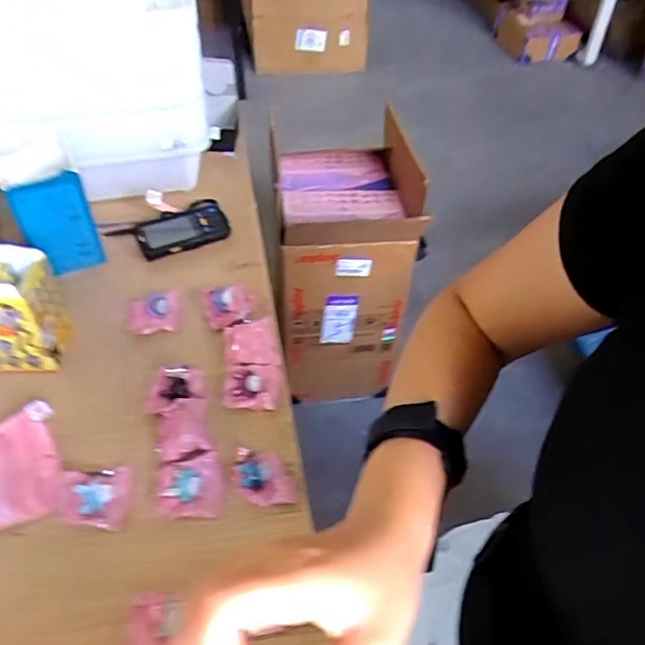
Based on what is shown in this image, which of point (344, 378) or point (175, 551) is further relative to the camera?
point (344, 378)

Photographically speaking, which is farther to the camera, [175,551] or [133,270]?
[133,270]

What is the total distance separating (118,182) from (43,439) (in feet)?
1.715

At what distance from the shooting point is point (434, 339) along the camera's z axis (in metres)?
0.395

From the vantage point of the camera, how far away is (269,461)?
70.7cm

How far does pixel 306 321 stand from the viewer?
4.718 feet

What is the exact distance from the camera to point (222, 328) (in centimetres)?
86.4

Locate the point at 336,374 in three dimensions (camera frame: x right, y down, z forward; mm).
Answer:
(38, 138, 1575)

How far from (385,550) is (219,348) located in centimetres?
60.7

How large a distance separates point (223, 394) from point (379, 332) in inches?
30.98

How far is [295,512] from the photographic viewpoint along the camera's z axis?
67.1 cm

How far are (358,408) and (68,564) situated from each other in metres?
1.129

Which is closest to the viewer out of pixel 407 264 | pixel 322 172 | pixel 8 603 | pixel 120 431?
pixel 8 603

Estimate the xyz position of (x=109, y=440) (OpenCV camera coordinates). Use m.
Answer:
(-0.265, 0.147, 0.739)

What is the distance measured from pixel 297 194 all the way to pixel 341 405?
61.8cm

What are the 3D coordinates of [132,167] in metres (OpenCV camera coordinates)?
(-0.325, -0.265, 1.014)

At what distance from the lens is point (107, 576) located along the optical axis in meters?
0.613

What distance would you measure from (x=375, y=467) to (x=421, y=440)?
0.031 m

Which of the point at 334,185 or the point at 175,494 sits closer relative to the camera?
the point at 175,494

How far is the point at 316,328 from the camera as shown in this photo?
1.458 m

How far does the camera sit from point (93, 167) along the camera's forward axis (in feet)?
3.270

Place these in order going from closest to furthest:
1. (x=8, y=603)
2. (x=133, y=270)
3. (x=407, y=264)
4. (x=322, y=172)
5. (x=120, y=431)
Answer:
(x=8, y=603), (x=120, y=431), (x=133, y=270), (x=407, y=264), (x=322, y=172)

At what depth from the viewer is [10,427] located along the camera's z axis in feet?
2.321
